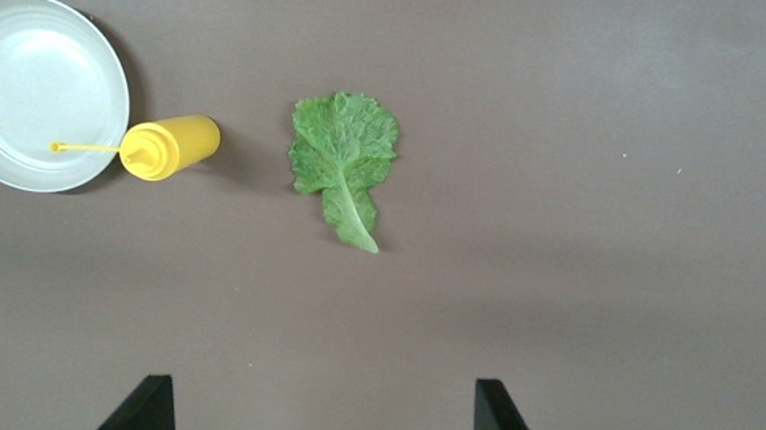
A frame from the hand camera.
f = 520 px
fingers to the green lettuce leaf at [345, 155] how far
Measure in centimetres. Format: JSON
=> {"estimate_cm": 39.0}
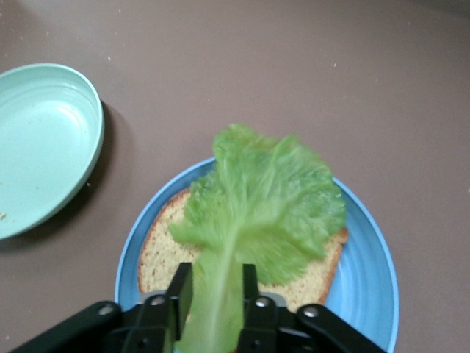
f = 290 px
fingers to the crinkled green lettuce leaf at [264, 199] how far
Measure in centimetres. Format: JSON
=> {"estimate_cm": 6.3}
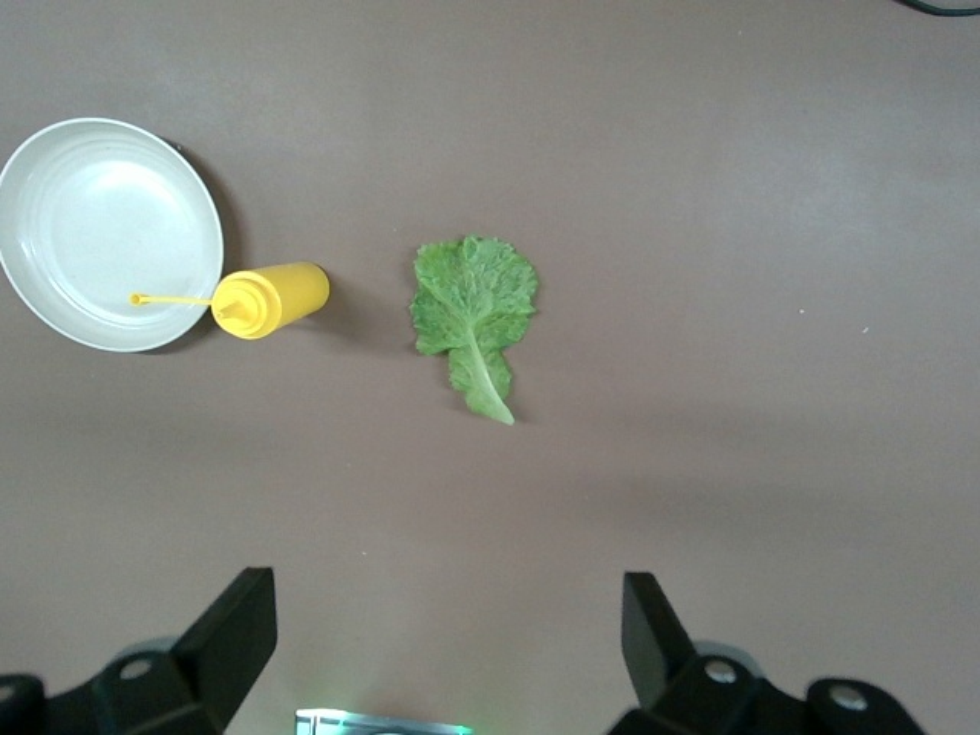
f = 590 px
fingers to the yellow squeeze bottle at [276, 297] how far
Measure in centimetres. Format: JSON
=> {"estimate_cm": 30.8}
